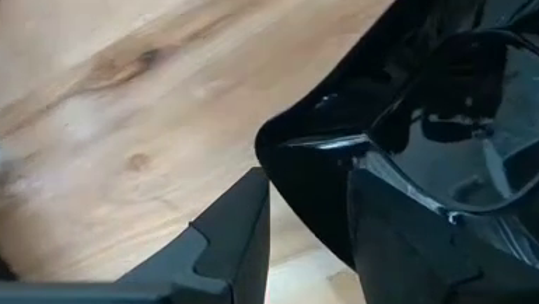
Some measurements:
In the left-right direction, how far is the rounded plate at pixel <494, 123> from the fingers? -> 4.1cm right
